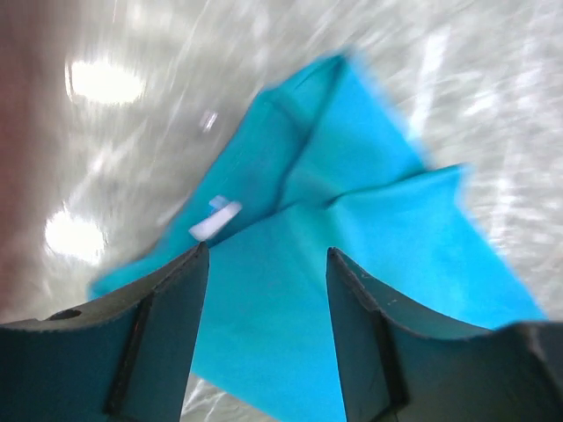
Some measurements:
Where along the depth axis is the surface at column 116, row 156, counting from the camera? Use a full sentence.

The surface at column 116, row 156 appears at a camera distance of 18.9 cm.

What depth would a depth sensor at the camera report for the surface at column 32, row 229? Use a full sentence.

Along the camera's viewing axis, the surface at column 32, row 229 is 18.3 cm out.

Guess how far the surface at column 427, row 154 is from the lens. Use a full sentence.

Measured from the camera, the surface at column 427, row 154 is 26.0 cm away.

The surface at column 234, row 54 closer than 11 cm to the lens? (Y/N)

N

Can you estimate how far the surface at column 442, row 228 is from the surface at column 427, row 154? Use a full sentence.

The distance from the surface at column 427, row 154 to the surface at column 442, row 228 is 6.3 cm.

